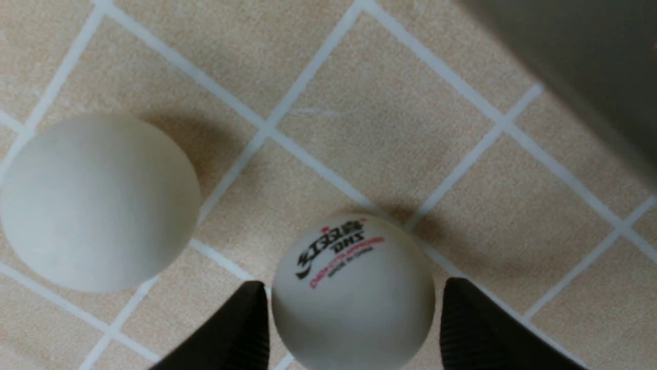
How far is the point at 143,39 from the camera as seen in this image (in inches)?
4.45

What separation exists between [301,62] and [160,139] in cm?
3.8

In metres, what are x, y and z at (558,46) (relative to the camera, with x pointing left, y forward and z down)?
(-0.054, 0.115, -0.036)

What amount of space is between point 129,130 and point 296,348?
0.059 meters

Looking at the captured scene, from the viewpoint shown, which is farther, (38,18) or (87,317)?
(87,317)

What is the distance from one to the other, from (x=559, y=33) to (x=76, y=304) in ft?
0.492

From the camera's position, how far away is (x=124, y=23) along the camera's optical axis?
0.367ft

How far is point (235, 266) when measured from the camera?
134mm

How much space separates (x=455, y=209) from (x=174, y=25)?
0.282ft

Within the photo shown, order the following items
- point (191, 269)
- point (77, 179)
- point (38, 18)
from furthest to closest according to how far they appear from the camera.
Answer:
point (191, 269) → point (38, 18) → point (77, 179)

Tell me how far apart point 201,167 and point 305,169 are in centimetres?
2.7

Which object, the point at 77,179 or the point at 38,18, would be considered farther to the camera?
the point at 38,18

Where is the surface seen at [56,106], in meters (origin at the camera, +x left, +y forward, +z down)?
(0.071, 0.118, -0.022)

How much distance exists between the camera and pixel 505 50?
11.5cm

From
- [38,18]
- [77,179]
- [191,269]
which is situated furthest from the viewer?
[191,269]

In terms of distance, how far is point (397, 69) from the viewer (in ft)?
0.381

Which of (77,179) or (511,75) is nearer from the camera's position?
(77,179)

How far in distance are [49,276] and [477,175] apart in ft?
0.339

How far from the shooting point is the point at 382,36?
11.4cm

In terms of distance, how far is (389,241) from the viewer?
4.13 inches

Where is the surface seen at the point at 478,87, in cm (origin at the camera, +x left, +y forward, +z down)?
(-3.5, 11.8, -2.7)

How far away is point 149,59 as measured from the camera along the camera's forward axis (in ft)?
0.375

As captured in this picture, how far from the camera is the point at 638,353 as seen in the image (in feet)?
0.479
